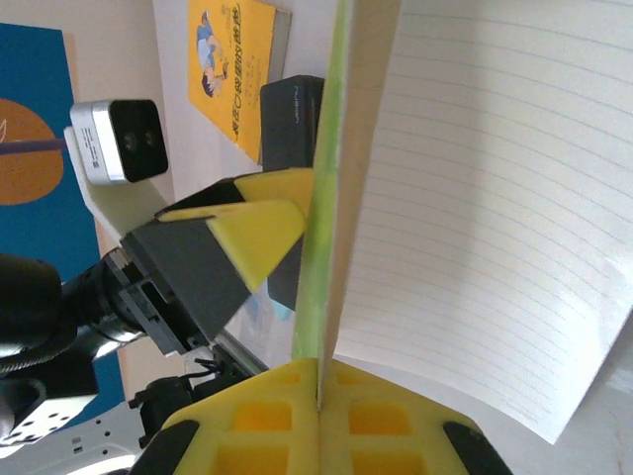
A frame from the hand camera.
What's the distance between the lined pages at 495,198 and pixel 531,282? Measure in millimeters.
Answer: I'd say 48 mm.
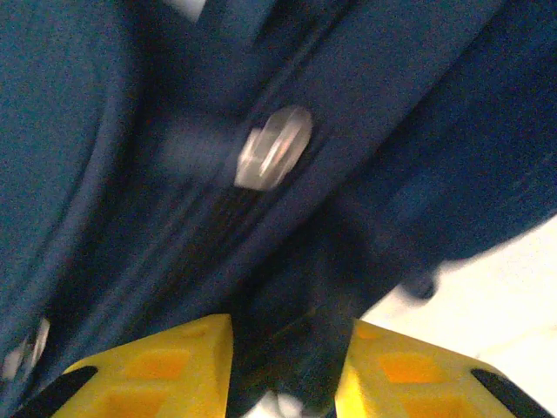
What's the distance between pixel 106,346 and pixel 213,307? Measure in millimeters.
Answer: I'd say 34 mm.
